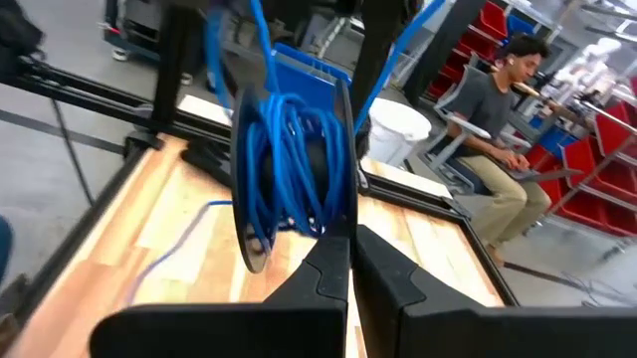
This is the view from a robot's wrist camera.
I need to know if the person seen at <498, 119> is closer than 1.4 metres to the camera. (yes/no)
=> no
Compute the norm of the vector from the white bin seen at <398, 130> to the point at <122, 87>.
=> 1.69 metres
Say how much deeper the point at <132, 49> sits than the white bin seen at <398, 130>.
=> 0.43 metres
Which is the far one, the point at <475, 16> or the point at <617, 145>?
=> the point at <475, 16>
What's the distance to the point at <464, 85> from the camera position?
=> 2.02 metres
